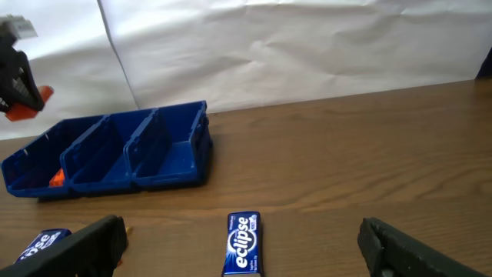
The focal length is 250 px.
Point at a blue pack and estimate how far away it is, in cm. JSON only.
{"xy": [243, 262], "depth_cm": 23.9}
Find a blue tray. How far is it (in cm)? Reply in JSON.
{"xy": [127, 151], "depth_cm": 35.9}
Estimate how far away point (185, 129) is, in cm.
50.1
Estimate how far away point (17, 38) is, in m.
0.34
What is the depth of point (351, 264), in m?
0.25
